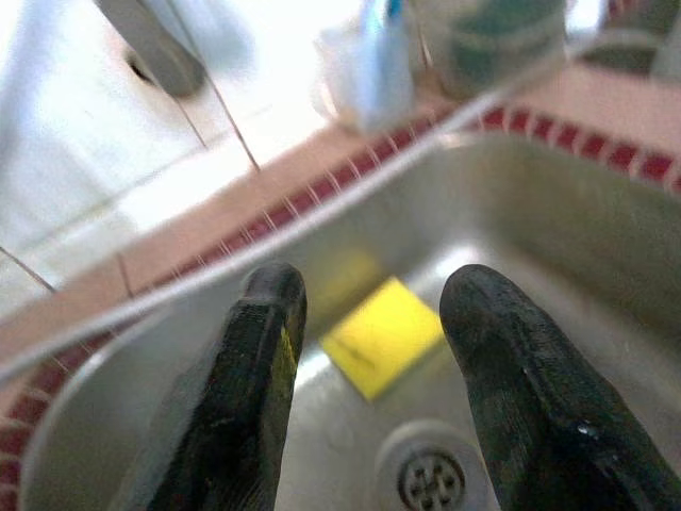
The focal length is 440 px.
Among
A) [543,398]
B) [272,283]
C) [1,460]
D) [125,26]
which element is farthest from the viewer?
[1,460]

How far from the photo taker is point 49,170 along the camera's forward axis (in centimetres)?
29.9

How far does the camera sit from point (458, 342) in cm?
9.6

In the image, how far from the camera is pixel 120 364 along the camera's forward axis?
0.294 meters

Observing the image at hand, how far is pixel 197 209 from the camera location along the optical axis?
14.19 inches

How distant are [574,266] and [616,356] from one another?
75mm

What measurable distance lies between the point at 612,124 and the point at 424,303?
20.0cm

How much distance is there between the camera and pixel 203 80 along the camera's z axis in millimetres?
257

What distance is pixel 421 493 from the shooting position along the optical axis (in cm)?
32.1

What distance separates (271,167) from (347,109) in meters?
0.082

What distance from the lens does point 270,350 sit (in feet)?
0.219

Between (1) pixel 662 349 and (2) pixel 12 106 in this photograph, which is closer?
(2) pixel 12 106

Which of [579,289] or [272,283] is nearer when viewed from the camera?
[272,283]

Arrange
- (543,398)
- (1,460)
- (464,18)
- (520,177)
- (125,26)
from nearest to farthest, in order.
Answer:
(543,398)
(125,26)
(1,460)
(464,18)
(520,177)

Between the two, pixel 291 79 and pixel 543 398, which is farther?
pixel 291 79

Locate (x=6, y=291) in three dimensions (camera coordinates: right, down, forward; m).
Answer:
(-0.254, 0.029, 0.323)

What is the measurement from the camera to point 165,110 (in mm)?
318

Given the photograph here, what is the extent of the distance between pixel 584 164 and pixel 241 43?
0.858 feet

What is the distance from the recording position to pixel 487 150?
13.19 inches

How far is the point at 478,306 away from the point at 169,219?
32.5 centimetres

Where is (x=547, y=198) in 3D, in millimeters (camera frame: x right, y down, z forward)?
(157, -42, 325)

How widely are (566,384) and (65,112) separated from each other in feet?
1.093

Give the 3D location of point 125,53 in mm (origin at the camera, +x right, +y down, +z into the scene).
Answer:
(-145, -134, 285)
